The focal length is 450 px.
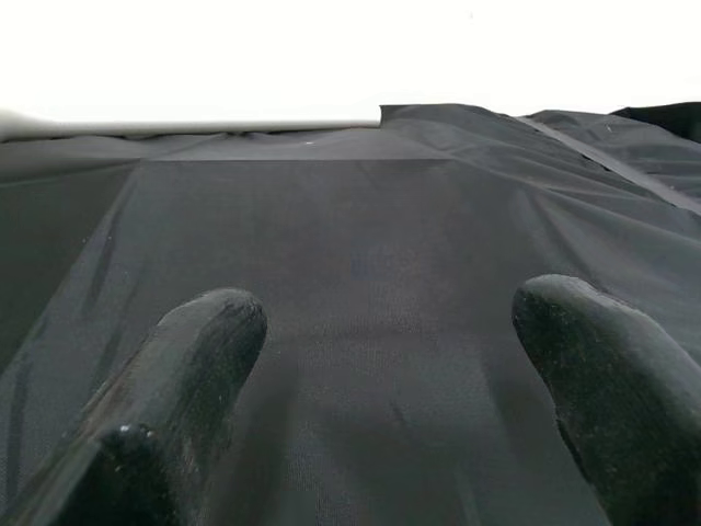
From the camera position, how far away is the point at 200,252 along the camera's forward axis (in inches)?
7.74

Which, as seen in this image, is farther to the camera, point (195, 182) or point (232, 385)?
point (195, 182)

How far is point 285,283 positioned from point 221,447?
0.11 m

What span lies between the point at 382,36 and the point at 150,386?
0.50 m

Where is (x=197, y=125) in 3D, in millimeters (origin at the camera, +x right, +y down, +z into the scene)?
(-141, -121, 403)

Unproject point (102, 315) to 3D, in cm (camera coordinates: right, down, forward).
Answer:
(-9.2, 2.1, 16.3)

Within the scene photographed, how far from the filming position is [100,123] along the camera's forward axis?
0.38 m

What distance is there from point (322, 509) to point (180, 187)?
18.2 centimetres

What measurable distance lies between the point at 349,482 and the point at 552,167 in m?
0.28

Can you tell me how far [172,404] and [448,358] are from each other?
0.11 metres

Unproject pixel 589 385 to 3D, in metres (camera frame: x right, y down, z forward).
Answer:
(0.040, 0.022, 0.075)

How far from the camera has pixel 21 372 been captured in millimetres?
139

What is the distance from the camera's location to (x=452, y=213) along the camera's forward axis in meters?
0.23

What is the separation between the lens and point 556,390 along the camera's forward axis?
0.09 m

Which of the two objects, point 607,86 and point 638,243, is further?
point 607,86

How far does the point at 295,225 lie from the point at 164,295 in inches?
2.70

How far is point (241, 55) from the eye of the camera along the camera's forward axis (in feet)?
1.55

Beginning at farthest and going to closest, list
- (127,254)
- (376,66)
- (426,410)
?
(376,66), (127,254), (426,410)

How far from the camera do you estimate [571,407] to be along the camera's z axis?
0.262ft

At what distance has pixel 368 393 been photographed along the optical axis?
139 millimetres

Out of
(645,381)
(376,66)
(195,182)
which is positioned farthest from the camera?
(376,66)

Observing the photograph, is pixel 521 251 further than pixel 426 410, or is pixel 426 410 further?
pixel 521 251

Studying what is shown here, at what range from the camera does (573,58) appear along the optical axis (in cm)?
51.0
